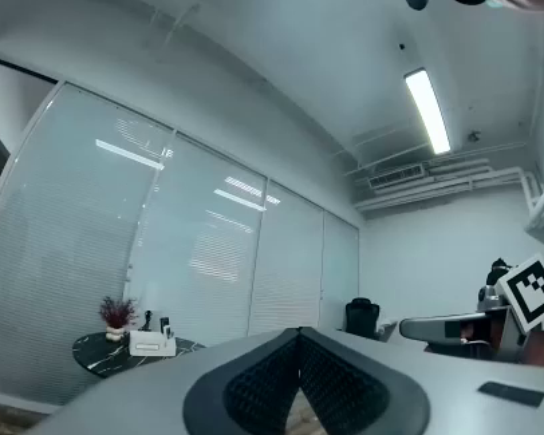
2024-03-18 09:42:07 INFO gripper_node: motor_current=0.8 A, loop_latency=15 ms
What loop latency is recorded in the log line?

The recorded loop latency is 15 ms.

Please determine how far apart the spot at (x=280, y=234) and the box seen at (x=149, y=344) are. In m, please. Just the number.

1.66

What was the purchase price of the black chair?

The photo cannot reveal its price.

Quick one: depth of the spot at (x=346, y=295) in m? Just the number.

2.91

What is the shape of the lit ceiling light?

The lit ceiling light is a long, narrow rectangle.

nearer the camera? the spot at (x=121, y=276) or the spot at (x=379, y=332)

spot at (x=121, y=276)

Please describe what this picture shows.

The picture shows a wide-angle, tilted view of an office-like room with glass partitions and blinds, a small dark table holding a plant, a black chair, and a dark gripper-like object in the foreground.

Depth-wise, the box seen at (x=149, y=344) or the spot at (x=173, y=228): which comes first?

box seen at (x=149, y=344)

